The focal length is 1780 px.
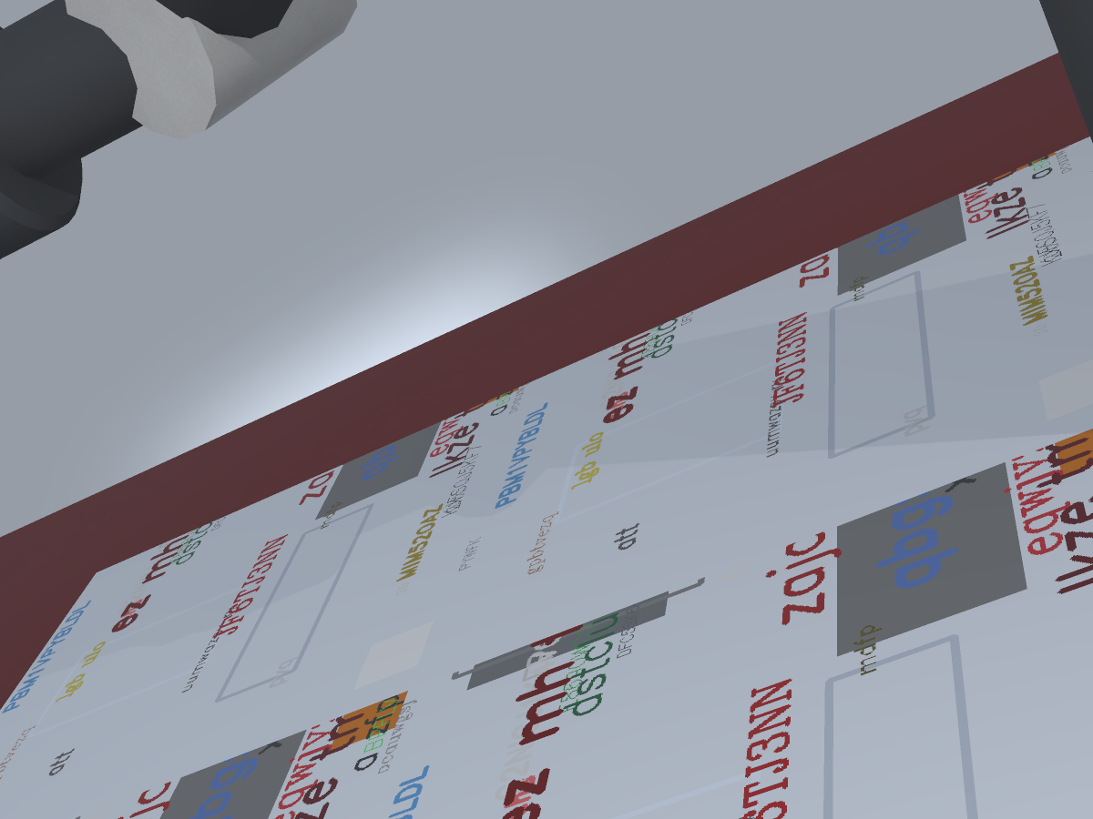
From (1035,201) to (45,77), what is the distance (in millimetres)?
637

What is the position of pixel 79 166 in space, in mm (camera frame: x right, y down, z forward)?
(-137, -71, 522)

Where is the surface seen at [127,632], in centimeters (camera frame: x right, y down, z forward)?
(-26.1, 13.9, 110.9)

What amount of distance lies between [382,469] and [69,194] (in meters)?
0.629

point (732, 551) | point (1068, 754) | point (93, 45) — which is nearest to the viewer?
point (93, 45)

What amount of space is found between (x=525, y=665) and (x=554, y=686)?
33mm

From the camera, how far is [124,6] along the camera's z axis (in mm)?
453

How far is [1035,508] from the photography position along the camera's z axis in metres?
0.701

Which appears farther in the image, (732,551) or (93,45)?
(732,551)

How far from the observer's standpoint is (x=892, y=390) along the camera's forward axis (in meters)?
0.856

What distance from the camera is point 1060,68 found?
4144 millimetres

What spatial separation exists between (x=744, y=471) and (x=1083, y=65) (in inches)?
27.33

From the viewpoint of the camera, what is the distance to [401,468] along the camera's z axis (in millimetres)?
1114

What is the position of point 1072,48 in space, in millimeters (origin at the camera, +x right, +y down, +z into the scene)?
(51, -35, 172)

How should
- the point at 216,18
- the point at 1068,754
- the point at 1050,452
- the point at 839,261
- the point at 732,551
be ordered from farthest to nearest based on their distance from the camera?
the point at 839,261
the point at 732,551
the point at 1050,452
the point at 1068,754
the point at 216,18

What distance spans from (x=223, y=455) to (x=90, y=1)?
14.775ft

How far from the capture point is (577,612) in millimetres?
823

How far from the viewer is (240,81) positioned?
0.459m

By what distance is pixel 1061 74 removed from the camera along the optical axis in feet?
13.480

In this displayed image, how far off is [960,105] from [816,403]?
3579 mm

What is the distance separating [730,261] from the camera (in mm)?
4153

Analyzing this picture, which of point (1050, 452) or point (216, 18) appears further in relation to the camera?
point (1050, 452)
